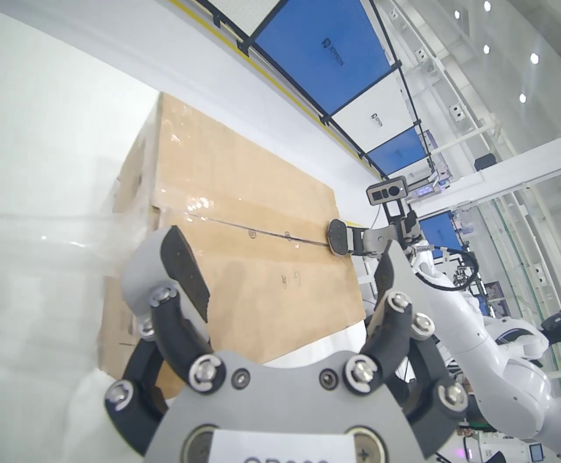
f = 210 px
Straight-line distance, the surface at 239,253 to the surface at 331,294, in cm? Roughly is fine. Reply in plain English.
The 3D distance between the surface at 239,253 and the surface at 331,294 comes to 16cm.
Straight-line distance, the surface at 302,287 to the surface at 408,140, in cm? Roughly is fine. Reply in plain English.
The 3D distance between the surface at 302,287 and the surface at 408,140 comes to 444cm.
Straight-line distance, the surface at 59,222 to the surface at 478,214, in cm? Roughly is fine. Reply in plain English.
The 3D distance between the surface at 59,222 and the surface at 478,214 comes to 907cm.
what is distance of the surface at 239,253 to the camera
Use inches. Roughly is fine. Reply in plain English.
The depth of the surface at 239,253 is 7in.
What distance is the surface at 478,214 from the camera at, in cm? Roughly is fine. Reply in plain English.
The surface at 478,214 has a depth from the camera of 651cm.
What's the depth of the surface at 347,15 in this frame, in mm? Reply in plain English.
In camera coordinates, the surface at 347,15 has a depth of 1802mm.
